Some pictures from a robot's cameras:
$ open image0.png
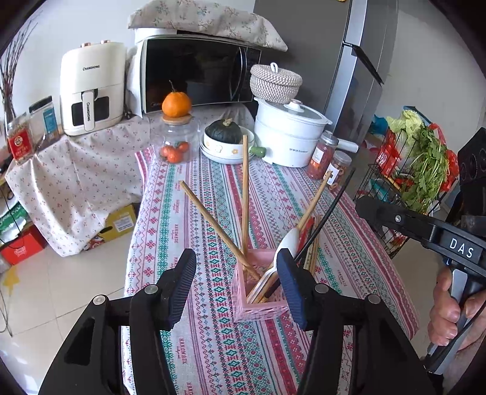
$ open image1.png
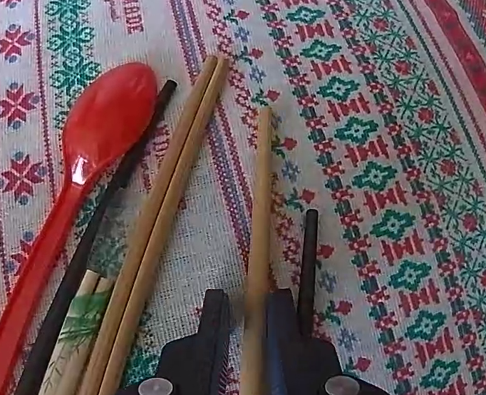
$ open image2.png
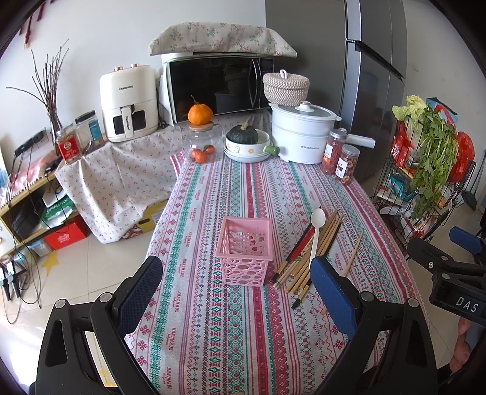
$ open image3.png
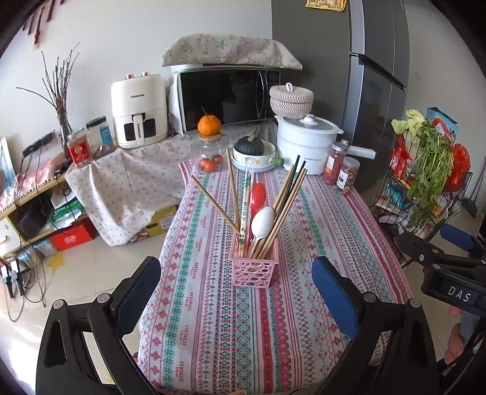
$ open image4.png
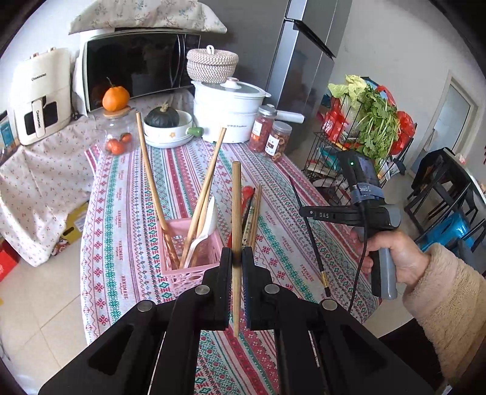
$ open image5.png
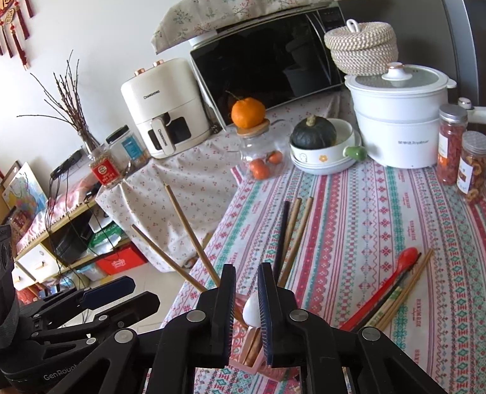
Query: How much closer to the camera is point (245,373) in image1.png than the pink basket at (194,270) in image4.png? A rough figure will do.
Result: 7 centimetres
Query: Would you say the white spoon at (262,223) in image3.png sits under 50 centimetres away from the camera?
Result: Yep
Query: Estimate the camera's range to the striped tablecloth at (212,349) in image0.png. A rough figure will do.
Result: 21 centimetres
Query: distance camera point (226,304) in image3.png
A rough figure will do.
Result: 31 centimetres
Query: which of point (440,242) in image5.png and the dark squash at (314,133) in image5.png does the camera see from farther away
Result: The dark squash at (314,133) in image5.png
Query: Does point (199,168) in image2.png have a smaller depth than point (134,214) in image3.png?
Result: Yep
